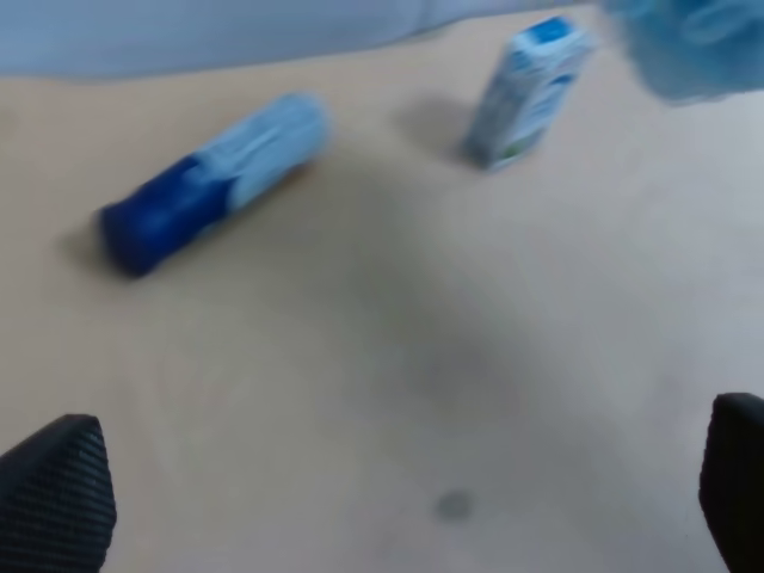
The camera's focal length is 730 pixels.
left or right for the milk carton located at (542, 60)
right
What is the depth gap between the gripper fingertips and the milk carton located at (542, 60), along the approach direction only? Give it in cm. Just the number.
43.2
